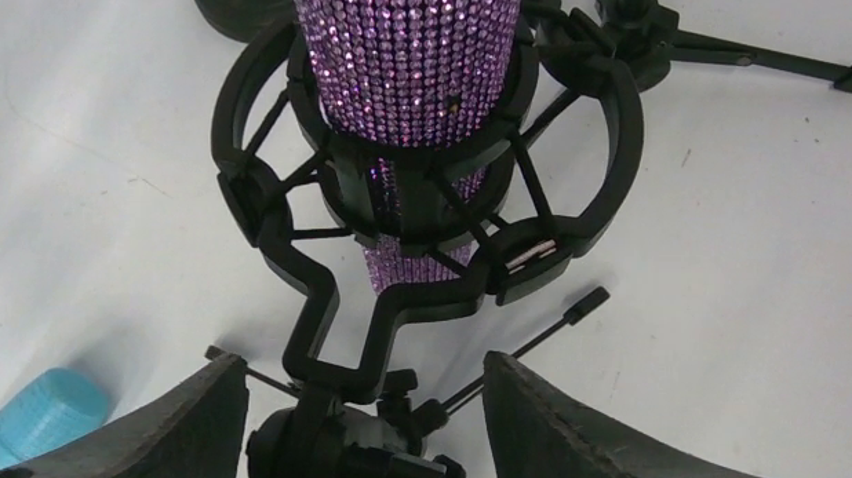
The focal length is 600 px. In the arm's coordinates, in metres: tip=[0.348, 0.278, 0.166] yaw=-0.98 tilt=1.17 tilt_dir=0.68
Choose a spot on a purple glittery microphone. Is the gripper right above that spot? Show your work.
Purple glittery microphone: pixel (407, 25)
Spot straight below the gripper: (364, 365)
Offset right in the image: about 0.021 m
Offset up in the image: about 0.044 m
Image right, in the arm's axes = (cos(yaw), sin(yaw)) = (cos(-0.98), sin(-0.98)) = (0.557, -0.830)
Image up, in the arm's axes = (-sin(yaw), cos(yaw)) = (0.830, 0.557)
Move = offset right * image right + offset up * image up = 0.021 * (0.557, -0.830) + 0.044 * (0.830, 0.557) = (0.048, 0.007) m
New position = tip + move = (0.348, 0.278) + (0.048, 0.007) = (0.396, 0.285) m
Length of the move = sqrt(0.048^2 + 0.007^2) = 0.049 m
Lined up (within 0.02 m)? 0.049 >= 0.02, so no
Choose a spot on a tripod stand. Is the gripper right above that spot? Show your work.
Tripod stand: pixel (647, 39)
Spot straight below the gripper: (364, 365)
Offset right in the image: about 0.110 m
Offset up in the image: about 0.164 m
Image right, in the arm's axes = (cos(yaw), sin(yaw)) = (cos(-0.98), sin(-0.98)) = (0.557, -0.830)
Image up, in the arm's axes = (-sin(yaw), cos(yaw)) = (0.830, 0.557)
Move = offset right * image right + offset up * image up = 0.110 * (0.557, -0.830) + 0.164 * (0.830, 0.557) = (0.197, 0.000) m
New position = tip + move = (0.348, 0.278) + (0.197, 0.000) = (0.545, 0.278) m
Length of the move = sqrt(0.197^2 + 0.000^2) = 0.197 m
Lined up (within 0.02 m)? 0.197 >= 0.02, so no
